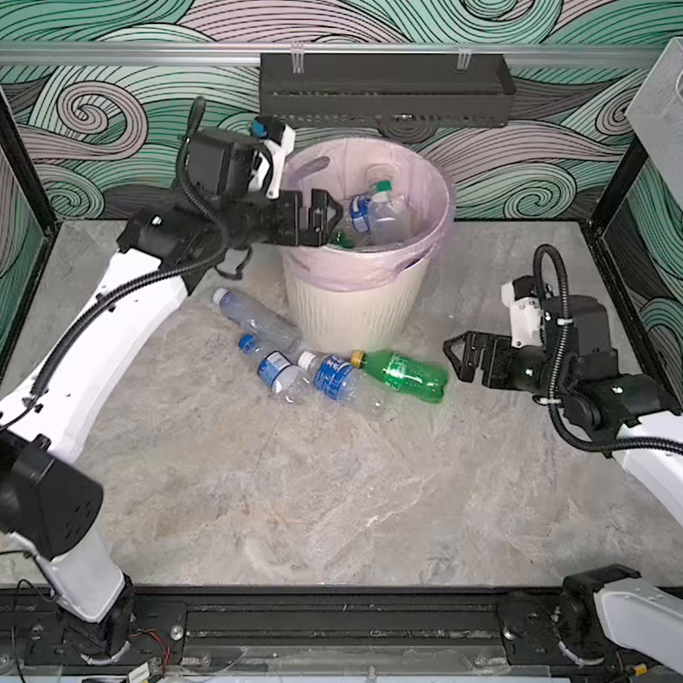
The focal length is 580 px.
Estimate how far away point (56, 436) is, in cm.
43.7
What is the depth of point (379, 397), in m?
0.91
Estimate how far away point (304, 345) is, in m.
1.02
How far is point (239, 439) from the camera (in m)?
0.93
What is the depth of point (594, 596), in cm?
64.0
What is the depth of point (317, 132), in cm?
108.4
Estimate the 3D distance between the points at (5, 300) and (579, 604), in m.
1.04
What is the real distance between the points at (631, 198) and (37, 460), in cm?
117.3
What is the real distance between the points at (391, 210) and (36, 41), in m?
0.66
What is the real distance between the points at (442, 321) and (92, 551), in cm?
71.4
